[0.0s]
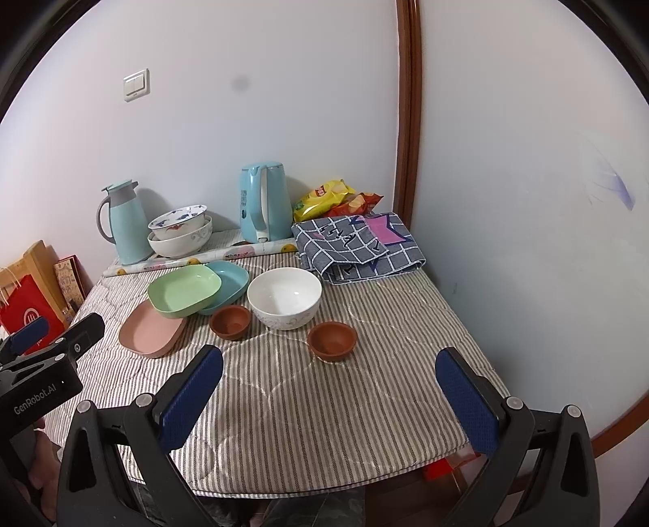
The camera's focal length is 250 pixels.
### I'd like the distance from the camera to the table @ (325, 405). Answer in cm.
about 30 centimetres

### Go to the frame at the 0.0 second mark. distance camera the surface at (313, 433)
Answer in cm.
about 27 centimetres

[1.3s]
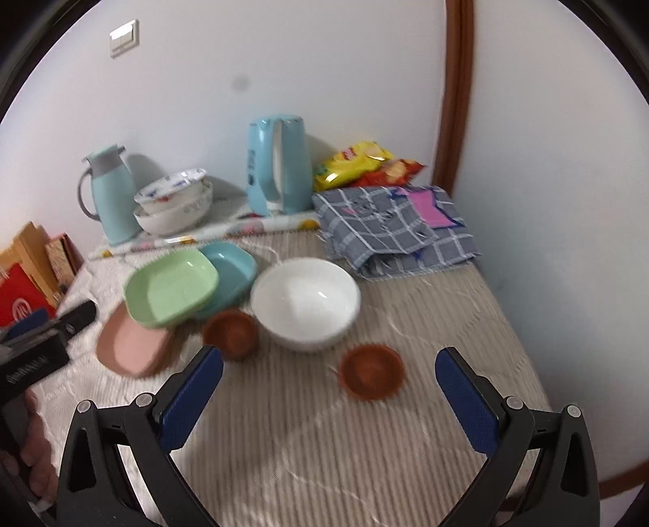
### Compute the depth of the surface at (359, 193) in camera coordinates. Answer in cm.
about 44 centimetres

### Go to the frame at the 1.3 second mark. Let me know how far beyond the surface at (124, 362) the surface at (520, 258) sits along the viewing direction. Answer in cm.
about 15 centimetres

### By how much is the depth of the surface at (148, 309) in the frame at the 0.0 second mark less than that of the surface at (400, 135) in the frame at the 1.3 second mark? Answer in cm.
14 centimetres

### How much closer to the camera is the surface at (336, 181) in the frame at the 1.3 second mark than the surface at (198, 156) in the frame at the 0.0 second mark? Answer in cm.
9 centimetres

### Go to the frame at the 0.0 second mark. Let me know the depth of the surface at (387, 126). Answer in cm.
about 66 centimetres

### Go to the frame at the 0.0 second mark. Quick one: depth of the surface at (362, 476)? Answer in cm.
about 22 centimetres

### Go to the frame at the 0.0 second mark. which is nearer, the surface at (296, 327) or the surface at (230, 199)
the surface at (296, 327)

